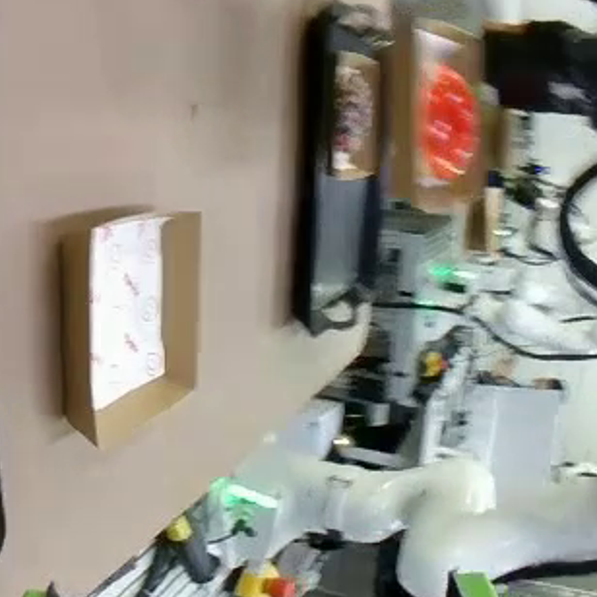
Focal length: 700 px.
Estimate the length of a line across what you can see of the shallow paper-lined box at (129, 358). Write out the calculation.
Actual size ≈ 15.5 cm
Endpoints: (128, 437), (132, 216)
Apparent size = sqrt((132 - 128)^2 + (437 - 216)^2) = 221 px
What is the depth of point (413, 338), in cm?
254.8
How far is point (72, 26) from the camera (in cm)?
38.6
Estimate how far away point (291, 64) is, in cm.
69.8
